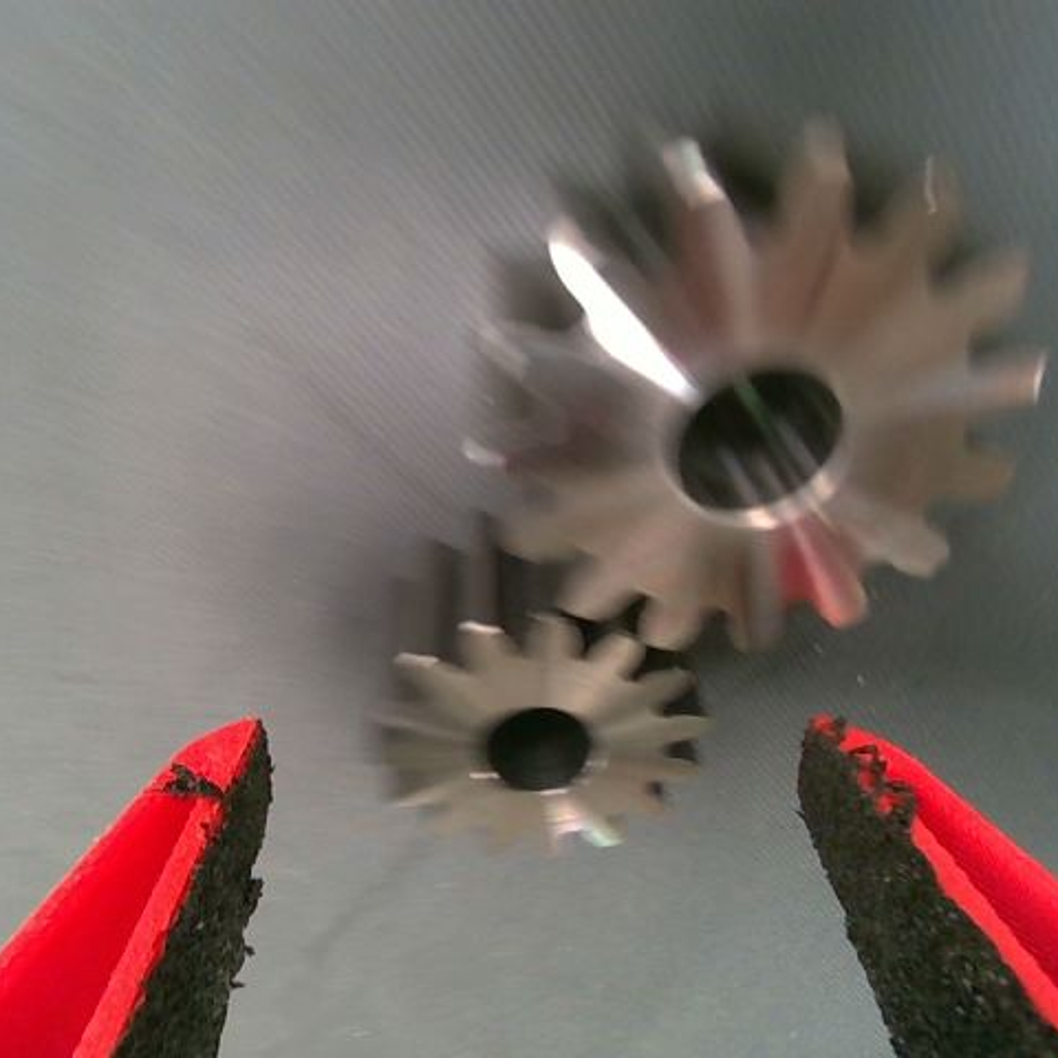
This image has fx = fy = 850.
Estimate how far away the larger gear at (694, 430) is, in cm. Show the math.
Real size ≈ 4.7 cm
Edge pixels: (515, 553), (933, 269)
Size in pixels = √((933 - 515)² + (553 - 269)²) = 505 px
Depth = focal length × real size / size in pixels = 850 × 4.7 / 505 = 7.9 cm
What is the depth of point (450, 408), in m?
0.104
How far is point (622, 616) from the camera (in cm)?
9.3
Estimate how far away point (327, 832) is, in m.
0.143
